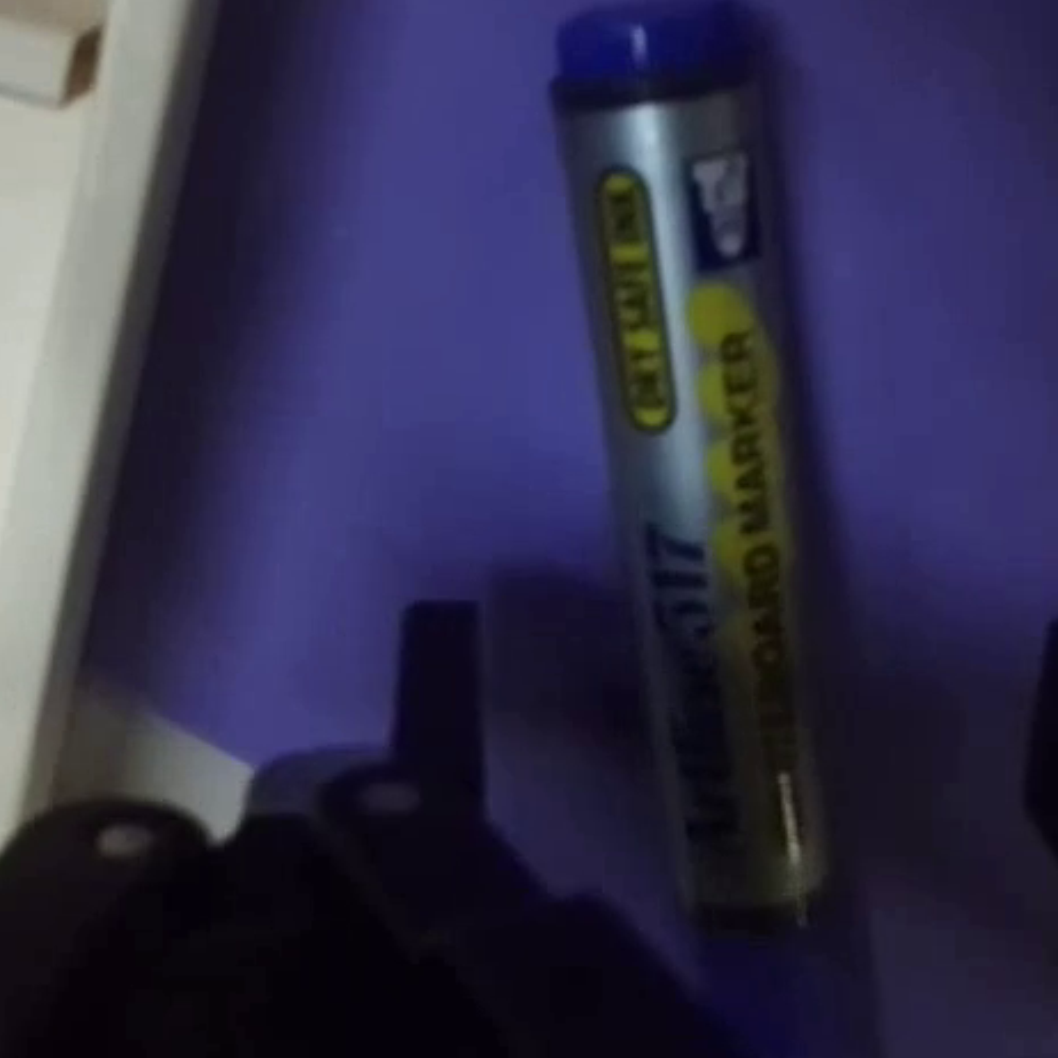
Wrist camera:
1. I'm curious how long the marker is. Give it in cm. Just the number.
9.2
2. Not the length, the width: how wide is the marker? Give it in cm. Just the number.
1.8
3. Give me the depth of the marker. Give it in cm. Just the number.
15.5
